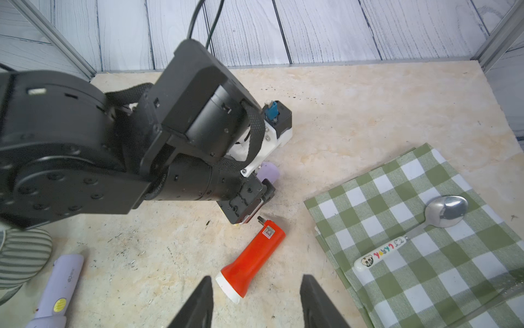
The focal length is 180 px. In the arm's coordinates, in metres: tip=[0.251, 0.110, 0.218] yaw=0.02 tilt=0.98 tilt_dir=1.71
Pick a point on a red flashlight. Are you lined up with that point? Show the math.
Red flashlight: at (252, 258)
Where the gripper would land if it went straight down: (283, 283)
Gap right in the picture ≈ -0.039 m
Gap up in the picture ≈ 0.029 m
Picture right, in the arm's axes = (cos(yaw), sin(yaw)) = (cos(0.02), sin(0.02)) = (1.000, 0.020)
Picture up, in the arm's axes = (-sin(yaw), cos(yaw)) = (-0.020, 1.000)
Move = gap right * picture right + gap up * picture up = -0.039 * (1.000, 0.020) + 0.029 * (-0.020, 1.000) = (-0.040, 0.028) m
Goal = tip + move = (0.251, 0.110) + (-0.040, 0.028) = (0.211, 0.138) m
Distance to move = sqrt((-0.040)^2 + 0.028^2) = 0.049 m
Lined up (within 0.02 m)? 0.049 >= 0.02, so no
